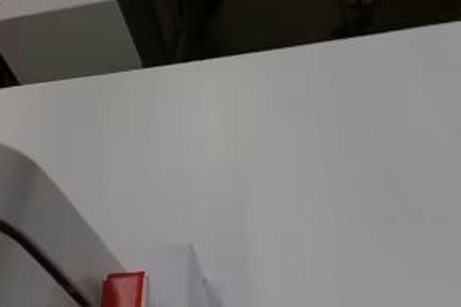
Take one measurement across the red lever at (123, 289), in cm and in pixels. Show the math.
True span: about 2.1 cm
Endpoints: (103, 289), (145, 289)
Span in the image = 145 - 103 = 42 px
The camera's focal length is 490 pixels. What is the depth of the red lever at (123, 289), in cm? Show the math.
Distance = focal length * true span / span in the image = 490 * 2.1 / 42 = 24.5 cm
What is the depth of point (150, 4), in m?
1.259
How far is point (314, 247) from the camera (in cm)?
38.0
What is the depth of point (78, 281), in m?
0.221
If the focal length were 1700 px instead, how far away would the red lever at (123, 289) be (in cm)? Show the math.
Distance = focal length * true span / span in the image = 1700 * 2.1 / 42 = 85.0 cm
